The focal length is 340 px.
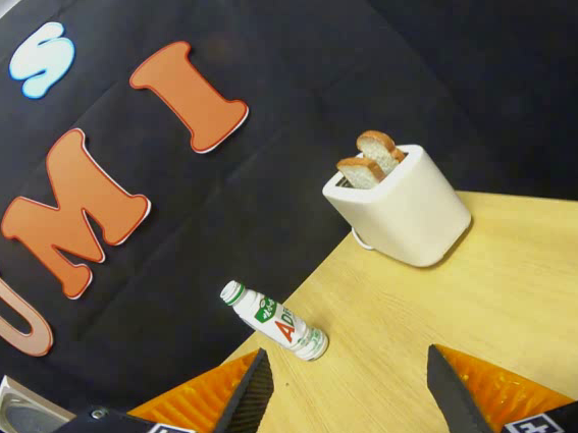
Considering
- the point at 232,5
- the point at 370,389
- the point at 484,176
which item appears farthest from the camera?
the point at 484,176

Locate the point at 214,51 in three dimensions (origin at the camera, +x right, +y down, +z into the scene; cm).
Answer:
(-19.7, -44.6, 69.2)

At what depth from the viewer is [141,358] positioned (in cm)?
74.2

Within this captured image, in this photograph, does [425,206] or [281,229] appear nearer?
[425,206]

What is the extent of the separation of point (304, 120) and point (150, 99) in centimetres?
37.6

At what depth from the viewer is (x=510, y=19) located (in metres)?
0.503

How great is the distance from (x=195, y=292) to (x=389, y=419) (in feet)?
1.899

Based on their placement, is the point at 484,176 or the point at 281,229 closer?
the point at 281,229

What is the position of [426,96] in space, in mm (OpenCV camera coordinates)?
(377, -388, 811)

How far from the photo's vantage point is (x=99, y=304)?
70.3cm

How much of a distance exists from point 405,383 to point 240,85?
0.734 m

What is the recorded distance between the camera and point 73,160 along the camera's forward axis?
0.647 metres

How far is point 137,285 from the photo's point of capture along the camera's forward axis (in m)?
0.716

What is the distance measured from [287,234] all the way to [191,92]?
1.462 feet

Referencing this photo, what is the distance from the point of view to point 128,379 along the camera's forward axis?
0.746 metres

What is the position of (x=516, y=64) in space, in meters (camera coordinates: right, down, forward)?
(0.545, -0.434, 0.587)

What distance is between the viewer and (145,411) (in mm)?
86

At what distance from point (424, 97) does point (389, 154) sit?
561mm

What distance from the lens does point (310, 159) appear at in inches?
30.28

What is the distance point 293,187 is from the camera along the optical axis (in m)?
0.768

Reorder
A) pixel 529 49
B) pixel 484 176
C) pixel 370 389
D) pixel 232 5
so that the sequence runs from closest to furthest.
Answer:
pixel 370 389 → pixel 529 49 → pixel 232 5 → pixel 484 176

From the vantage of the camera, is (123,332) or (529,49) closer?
(529,49)

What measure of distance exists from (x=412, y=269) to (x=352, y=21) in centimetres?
76.3
